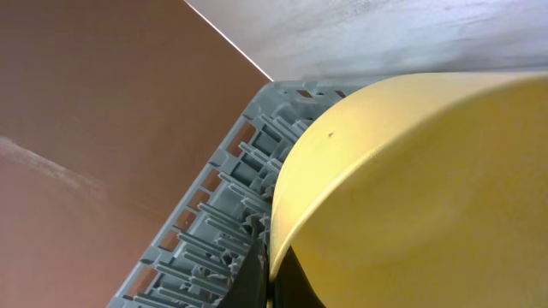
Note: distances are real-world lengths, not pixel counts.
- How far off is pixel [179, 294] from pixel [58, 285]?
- The distance of pixel [58, 285] from pixel [179, 294] is about 32.6 centimeters.
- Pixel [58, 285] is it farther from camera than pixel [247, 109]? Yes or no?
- Yes.
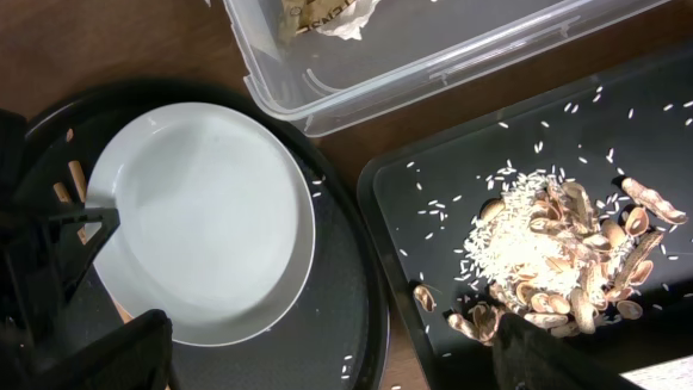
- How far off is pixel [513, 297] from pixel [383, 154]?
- The distance of pixel [383, 154] from pixel [513, 297] is about 14.1 centimeters.
